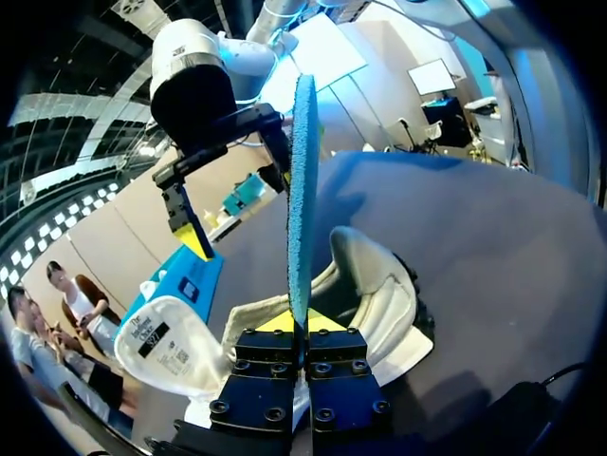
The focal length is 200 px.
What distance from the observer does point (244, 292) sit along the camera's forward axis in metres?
0.40

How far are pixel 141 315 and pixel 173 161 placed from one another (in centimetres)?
13.7

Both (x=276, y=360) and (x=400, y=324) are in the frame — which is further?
(x=400, y=324)

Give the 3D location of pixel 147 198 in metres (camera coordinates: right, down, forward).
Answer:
(-1.974, -0.438, 1.980)

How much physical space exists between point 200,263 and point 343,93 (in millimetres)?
2053

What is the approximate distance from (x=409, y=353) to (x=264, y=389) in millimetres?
125

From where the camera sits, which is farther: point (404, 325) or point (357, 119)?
point (357, 119)

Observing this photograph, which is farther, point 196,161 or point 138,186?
point 138,186

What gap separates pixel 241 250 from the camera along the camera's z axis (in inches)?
24.65

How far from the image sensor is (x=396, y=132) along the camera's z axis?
5.137 feet

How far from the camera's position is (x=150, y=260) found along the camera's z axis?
6.213ft

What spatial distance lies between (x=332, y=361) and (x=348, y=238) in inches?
2.93

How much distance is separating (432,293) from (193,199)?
2690mm

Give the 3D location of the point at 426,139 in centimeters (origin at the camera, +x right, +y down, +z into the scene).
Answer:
(120.2, -90.1, 151.8)

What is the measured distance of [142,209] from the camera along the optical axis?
191.0 centimetres

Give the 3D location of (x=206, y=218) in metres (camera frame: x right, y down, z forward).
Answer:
(-0.909, -0.128, 1.752)

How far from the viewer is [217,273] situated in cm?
57.5

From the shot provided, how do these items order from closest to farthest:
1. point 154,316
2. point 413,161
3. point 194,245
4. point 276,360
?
point 276,360 → point 154,316 → point 194,245 → point 413,161

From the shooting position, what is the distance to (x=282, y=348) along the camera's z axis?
7.2 cm

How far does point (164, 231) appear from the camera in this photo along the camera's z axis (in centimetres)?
212.3

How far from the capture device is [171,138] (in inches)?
5.33

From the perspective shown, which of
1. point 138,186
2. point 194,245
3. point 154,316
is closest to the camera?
point 154,316

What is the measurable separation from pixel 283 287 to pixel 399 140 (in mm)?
1950
